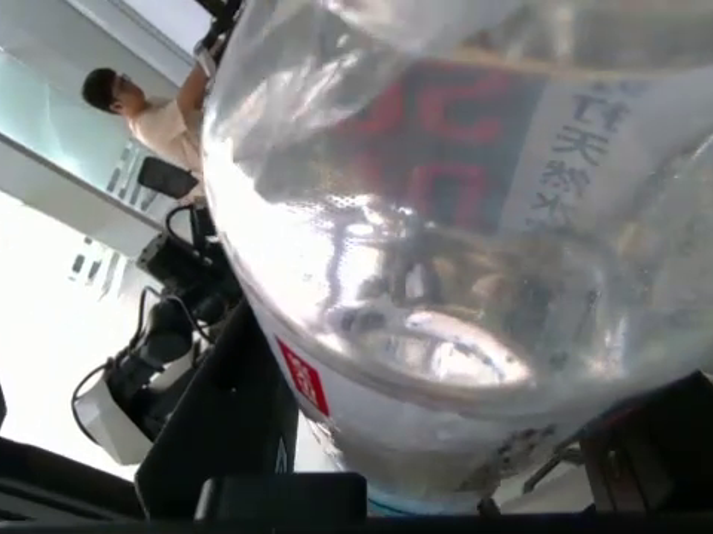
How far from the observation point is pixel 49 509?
1.007ft

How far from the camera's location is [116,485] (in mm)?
341

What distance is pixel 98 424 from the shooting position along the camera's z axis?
681 mm

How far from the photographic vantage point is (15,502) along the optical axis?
0.30m

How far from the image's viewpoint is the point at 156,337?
0.66 metres
